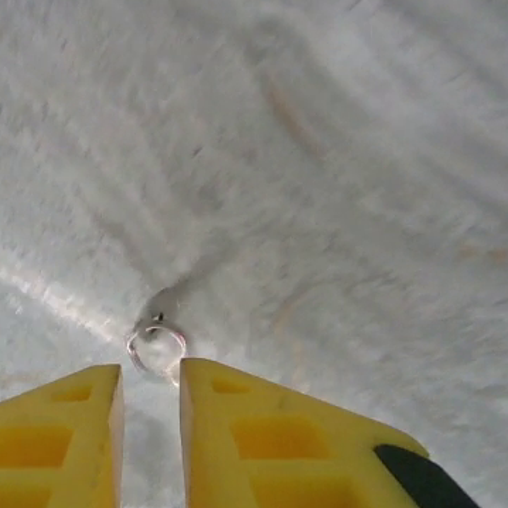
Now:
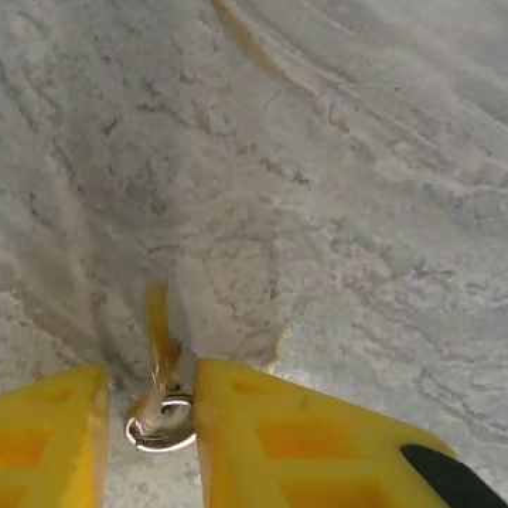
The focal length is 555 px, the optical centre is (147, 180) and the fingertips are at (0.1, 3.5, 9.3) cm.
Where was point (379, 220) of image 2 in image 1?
[360, 237]
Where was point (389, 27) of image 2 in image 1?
[372, 116]
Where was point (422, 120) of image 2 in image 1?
[393, 176]
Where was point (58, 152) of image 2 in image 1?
[163, 163]
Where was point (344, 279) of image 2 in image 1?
[333, 274]
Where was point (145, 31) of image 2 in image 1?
[224, 98]
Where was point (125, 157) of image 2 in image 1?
[200, 172]
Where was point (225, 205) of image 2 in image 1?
[258, 211]
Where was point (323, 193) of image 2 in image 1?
[322, 213]
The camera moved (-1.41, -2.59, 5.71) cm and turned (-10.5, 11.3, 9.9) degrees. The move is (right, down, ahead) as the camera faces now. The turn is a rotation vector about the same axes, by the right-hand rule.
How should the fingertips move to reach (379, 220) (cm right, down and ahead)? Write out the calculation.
Match in image 1: (360, 237)
Lens distortion: small
With the camera's turn undone = (360, 237) rotated by (10.5, -11.3, -9.9) degrees = (240, 108)
Parallax in x = 240 − 379 = -139 px
Pixels from centre = 240 − 147 = 93 px
Depth = (focal length × move right − pixels from centre × move ahead) / parallax = (555 × (-1.41) − 93 × 5.71) / (-139) = (-782.55 − 531.03) / (-139) = -1313.58 / (-139) = 9.5 cm
Right of the camera = (x − centre x) × depth / focal length = (379 − 147) × 9.5 / 555 = 4.0 cm
Down from the camera = (y − centre y) × depth / focal length = (220 − 180) × 9.5 / 555 = 0.7 cm
Offset = (right, down, depth) − fingertips = (4.0, 0.7, 9.5) − (0.1, 3.5, 9.3) = (3.9, -2.8, 0.2) cm
Between the fingers? no
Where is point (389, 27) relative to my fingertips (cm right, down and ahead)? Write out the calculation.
Match in image 1: (372, 116)
Lens distortion: small
With the camera's turn undone = (372, 116) rotated by (10.5, -11.3, -9.9) degrees = (237, -12)
Parallax in x = 237 − 389 = -152 px
Pixels from centre = 237 − 147 = 90 px
Depth = (focal length × move right − pixels from centre × move ahead) / parallax = (555 × (-1.41) − 90 × 5.71) / (-152) = (-782.55 − 513.9) / (-152) = -1296.45 / (-152) = 8.5 cm
Right of the camera = (x − centre x) × depth / focal length = (389 − 147) × 8.5 / 555 = 3.7 cm
Down from the camera = (y − centre y) × depth / focal length = (27 − 180) × 8.5 / 555 = -2.3 cm
Offset = (right, down, depth) − fingertips = (3.7, -2.3, 8.5) − (0.1, 3.5, 9.3) = (3.6, -5.8, -0.8) cm
Between the fingers? no
